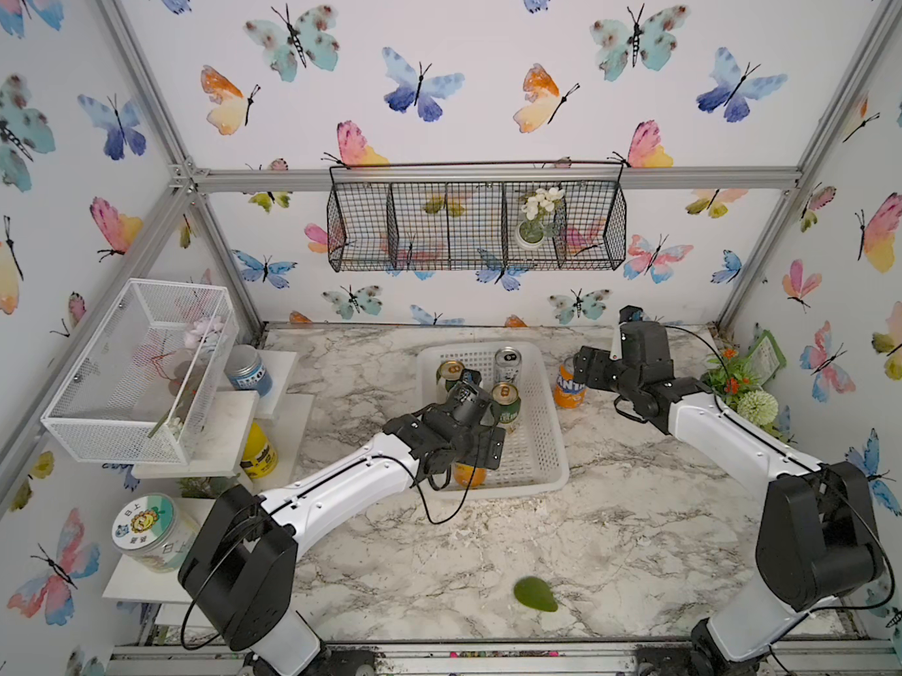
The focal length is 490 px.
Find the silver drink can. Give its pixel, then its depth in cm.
(507, 360), 97.5 cm
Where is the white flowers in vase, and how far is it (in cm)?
(539, 207), 90.5 cm
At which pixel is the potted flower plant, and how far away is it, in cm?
(725, 376), 92.6 cm
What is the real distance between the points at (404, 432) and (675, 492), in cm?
61.4
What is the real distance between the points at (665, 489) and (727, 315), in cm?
52.6
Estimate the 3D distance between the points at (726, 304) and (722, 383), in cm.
38.7
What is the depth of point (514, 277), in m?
1.158
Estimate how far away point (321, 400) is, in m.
1.094
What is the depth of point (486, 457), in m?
0.771
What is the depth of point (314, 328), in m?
1.256
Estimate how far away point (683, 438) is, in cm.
64.2
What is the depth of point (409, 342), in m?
1.202
